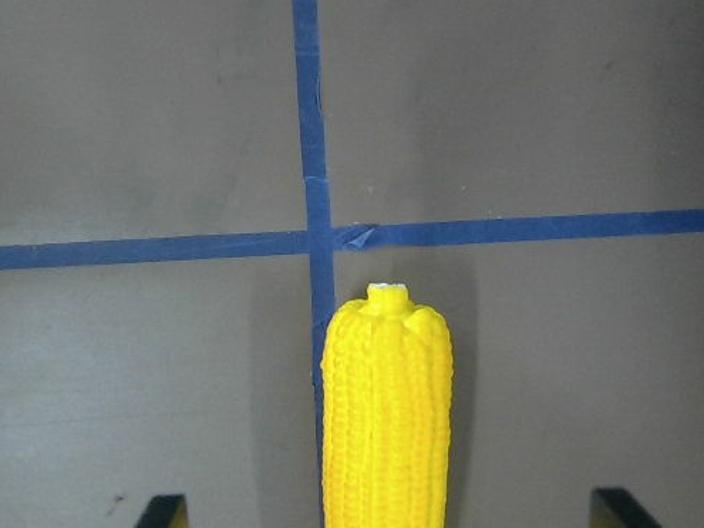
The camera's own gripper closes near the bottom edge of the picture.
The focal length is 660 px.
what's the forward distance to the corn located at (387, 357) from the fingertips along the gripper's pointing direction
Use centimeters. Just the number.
8

